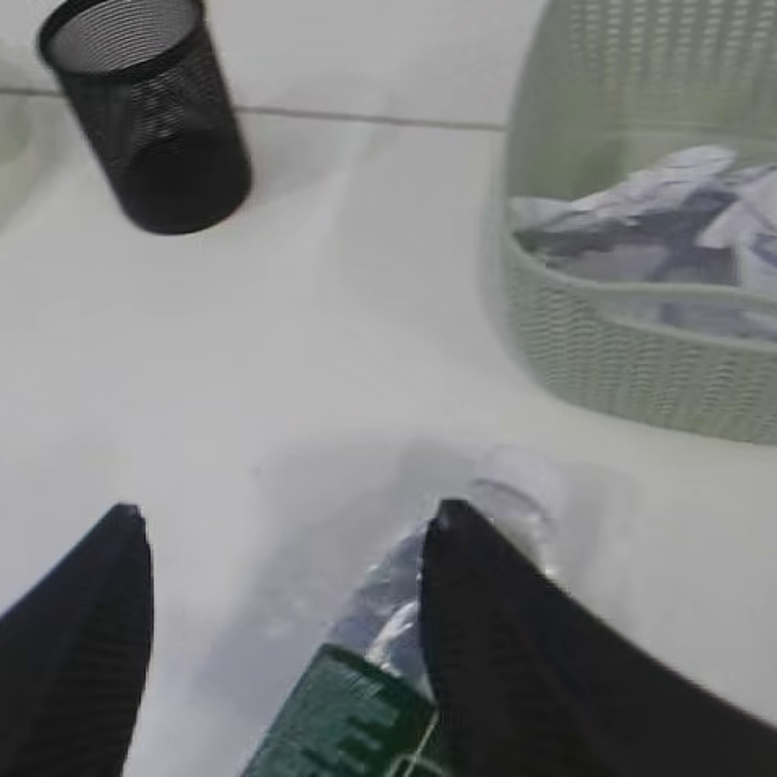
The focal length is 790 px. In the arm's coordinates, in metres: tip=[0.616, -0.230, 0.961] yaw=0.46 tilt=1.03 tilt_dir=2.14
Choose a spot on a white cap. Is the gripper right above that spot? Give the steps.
White cap: pixel (518, 470)
Spot straight below the gripper: (356, 692)
Error right in the image ≈ 0.059 m
Error up in the image ≈ 0.072 m
Image right, in the arm's axes = (cos(yaw), sin(yaw)) = (cos(0.46), sin(0.46)) = (0.896, 0.444)
Image up, in the arm's axes = (-sin(yaw), cos(yaw)) = (-0.444, 0.896)
Move = error right × image right + error up × image up = 0.059 × (0.896, 0.444) + 0.072 × (-0.444, 0.896) = (0.021, 0.091) m
New position = tip + move = (0.616, -0.230) + (0.021, 0.091) = (0.637, -0.139) m
Length of the move = √(0.021² + 0.091²) = 0.093 m
Lined up (within 0.02 m)? 0.093 ≥ 0.02, so no
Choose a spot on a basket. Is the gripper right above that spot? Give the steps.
Basket: pixel (633, 81)
Spot straight below the gripper: (356, 692)
Error right in the image ≈ 0.154 m
Error up in the image ≈ 0.285 m
Image right, in the arm's axes = (cos(yaw), sin(yaw)) = (cos(0.46), sin(0.46)) = (0.896, 0.444)
Image up, in the arm's axes = (-sin(yaw), cos(yaw)) = (-0.444, 0.896)
Move = error right × image right + error up × image up = 0.154 × (0.896, 0.444) + 0.285 × (-0.444, 0.896) = (0.011, 0.324) m
New position = tip + move = (0.616, -0.230) + (0.011, 0.324) = (0.627, 0.094) m
Length of the move = √(0.011² + 0.324²) = 0.324 m
Lined up (within 0.02 m)? 0.324 ≥ 0.02, so no
